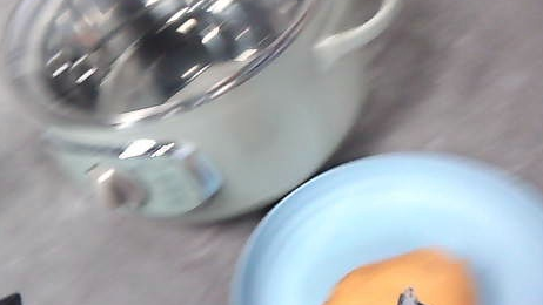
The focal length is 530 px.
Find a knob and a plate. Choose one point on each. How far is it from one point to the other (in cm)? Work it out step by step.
Knob: at (118, 190), depth ~ 34.3 cm
Plate: at (382, 207), depth ~ 36.4 cm
Offset in the image plane ~ 17.8 cm
Depth offset = 36.4 - 34.3 = 2.1 cm
Total distance = sqrt(offset in the image plane**2 + depth offset**2) = sqrt(17.8**2 + 2.1**2) = 17.9 cm
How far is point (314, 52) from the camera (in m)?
0.307
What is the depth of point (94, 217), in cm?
45.6
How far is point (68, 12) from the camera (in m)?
0.421
